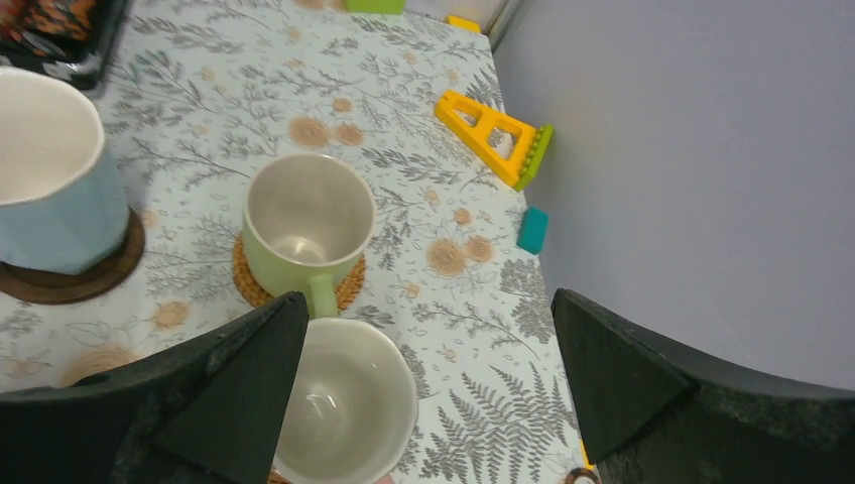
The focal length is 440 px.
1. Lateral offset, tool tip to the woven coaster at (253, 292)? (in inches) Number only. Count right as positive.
-5.4
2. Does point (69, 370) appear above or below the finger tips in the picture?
below
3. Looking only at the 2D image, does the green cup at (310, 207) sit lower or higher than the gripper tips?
higher
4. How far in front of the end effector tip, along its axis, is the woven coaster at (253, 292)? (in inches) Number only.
4.1
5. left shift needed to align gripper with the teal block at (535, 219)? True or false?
false
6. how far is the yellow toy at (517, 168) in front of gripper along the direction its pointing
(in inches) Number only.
12.1
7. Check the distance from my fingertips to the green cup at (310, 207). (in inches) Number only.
7.8
